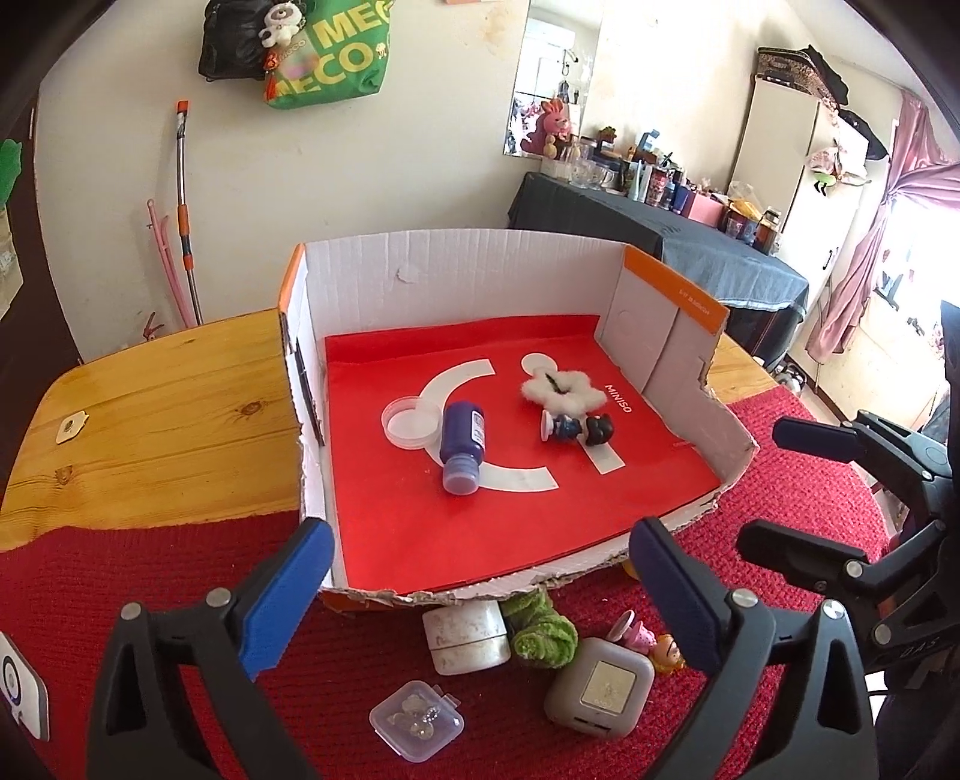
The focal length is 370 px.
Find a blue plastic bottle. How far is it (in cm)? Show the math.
Pixel: (460, 446)
Edges: (440, 447), (484, 449)
Size in pixels = √((484 − 440)² + (449 − 447)²) = 44 px
Actual size ≈ 2.6 cm
Distance from the camera = focal length × actual size ÷ size in pixels = 370 × 2.6 ÷ 44 = 21.9 cm
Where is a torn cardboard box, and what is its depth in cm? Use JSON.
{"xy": [456, 269], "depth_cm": 27.2}
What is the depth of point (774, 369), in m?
1.359
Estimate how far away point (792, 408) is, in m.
0.341
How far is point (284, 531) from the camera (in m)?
0.184
